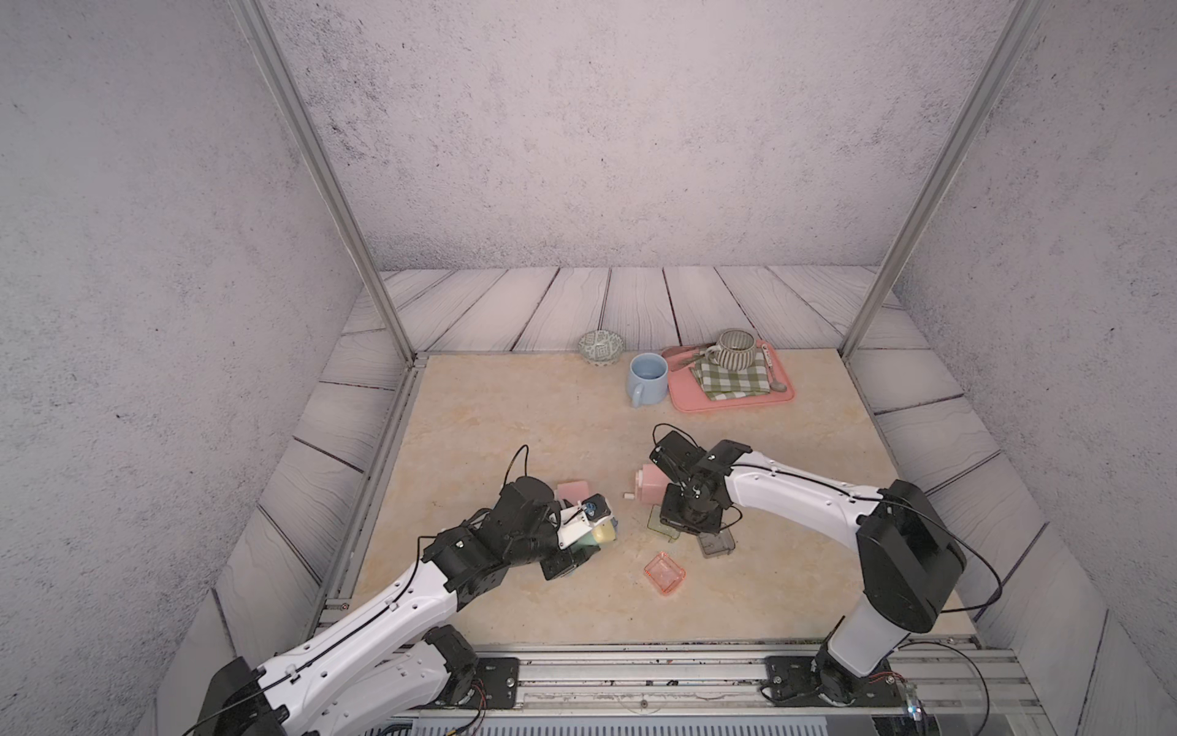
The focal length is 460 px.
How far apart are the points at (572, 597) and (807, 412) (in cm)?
69.3
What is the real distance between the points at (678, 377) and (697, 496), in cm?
56.0
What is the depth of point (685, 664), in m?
0.776
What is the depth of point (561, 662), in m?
0.779
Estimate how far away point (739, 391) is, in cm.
113.0
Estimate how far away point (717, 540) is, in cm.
90.3
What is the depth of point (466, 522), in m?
0.611
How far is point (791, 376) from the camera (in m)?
1.182
